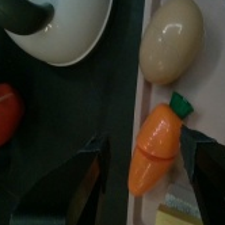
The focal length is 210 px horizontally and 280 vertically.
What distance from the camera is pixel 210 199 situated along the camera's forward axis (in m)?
0.108

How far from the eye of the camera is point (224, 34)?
165 mm

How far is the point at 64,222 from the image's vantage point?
0.239 feet

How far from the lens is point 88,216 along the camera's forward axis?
0.370 feet

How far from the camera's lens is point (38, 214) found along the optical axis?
0.244ft
